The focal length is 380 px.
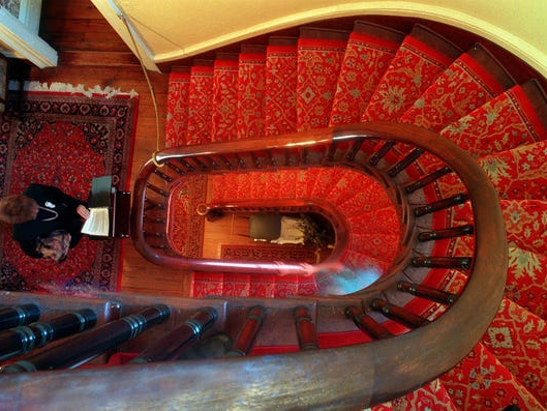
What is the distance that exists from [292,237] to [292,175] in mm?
709

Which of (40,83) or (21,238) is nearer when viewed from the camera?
(21,238)

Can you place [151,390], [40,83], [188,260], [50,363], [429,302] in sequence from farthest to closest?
[40,83] → [188,260] → [429,302] → [50,363] → [151,390]

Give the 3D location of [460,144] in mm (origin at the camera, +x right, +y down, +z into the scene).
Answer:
(1026, -334, 2086)

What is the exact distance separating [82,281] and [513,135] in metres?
3.74

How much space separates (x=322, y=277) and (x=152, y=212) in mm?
1635

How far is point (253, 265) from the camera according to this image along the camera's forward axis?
3206 mm

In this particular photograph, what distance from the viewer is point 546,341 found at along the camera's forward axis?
1603 millimetres

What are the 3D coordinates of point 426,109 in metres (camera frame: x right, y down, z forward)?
(0.88, -0.55, 2.18)

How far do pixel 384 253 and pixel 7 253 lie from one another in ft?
11.7

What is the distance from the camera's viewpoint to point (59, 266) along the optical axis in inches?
148

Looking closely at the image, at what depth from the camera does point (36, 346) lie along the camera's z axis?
957 millimetres

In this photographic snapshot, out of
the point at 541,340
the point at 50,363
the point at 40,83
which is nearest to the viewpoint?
the point at 50,363

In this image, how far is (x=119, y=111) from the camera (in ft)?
12.2

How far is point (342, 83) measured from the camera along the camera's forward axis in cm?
247

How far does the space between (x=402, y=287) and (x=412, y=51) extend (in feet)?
4.80

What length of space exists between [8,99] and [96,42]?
1.03 m

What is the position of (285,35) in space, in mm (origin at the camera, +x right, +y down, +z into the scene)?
(92, -1247, 2819)

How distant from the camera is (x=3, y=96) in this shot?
3.63 metres

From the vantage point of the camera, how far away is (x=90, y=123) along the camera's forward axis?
3.78 m

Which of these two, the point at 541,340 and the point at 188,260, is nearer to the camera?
the point at 541,340

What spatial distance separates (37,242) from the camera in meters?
2.95

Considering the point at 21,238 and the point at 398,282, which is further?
the point at 21,238
